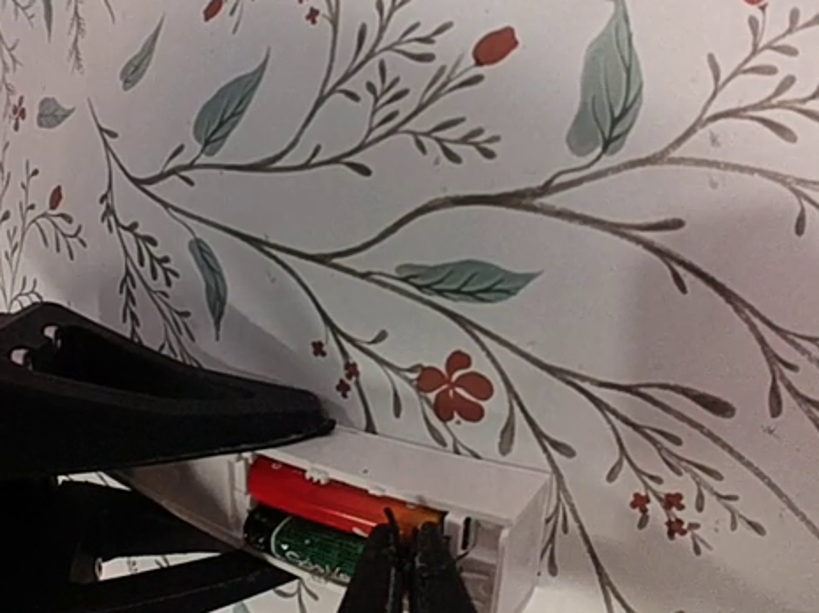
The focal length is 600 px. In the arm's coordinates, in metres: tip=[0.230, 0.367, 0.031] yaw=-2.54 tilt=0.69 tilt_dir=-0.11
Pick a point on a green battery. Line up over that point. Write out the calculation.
Green battery: pixel (312, 548)
Where the gripper would land: (467, 491)
Offset right in the image ≈ -0.021 m
Offset up in the image ≈ -0.008 m
Image right, in the arm's axes = (cos(yaw), sin(yaw)) = (cos(-2.54), sin(-2.54)) = (-0.824, -0.566)
Image up, in the arm's axes = (-sin(yaw), cos(yaw)) = (0.566, -0.824)
Move = offset right × image right + offset up × image up = -0.021 × (-0.824, -0.566) + (-0.008) × (0.566, -0.824) = (0.013, 0.018) m
New position = tip + move = (0.230, 0.367) + (0.013, 0.018) = (0.243, 0.385) m
Distance to move = √(0.013² + 0.018²) = 0.022 m
Lined up already (within 0.02 m)? 0.022 ≥ 0.02, so no
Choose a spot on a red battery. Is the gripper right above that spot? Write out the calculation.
Red battery: pixel (344, 506)
Where the gripper would land: (467, 491)
Offset right in the image ≈ -0.015 m
Offset up in the image ≈ 0.003 m
Image right, in the arm's axes = (cos(yaw), sin(yaw)) = (cos(-2.54), sin(-2.54)) = (-0.824, -0.566)
Image up, in the arm's axes = (-sin(yaw), cos(yaw)) = (0.566, -0.824)
Move = offset right × image right + offset up × image up = -0.015 × (-0.824, -0.566) + 0.003 × (0.566, -0.824) = (0.014, 0.006) m
New position = tip + move = (0.230, 0.367) + (0.014, 0.006) = (0.244, 0.373) m
Distance to move = √(0.014² + 0.006²) = 0.015 m
Lined up (within 0.02 m)? 0.015 < 0.02, so yes
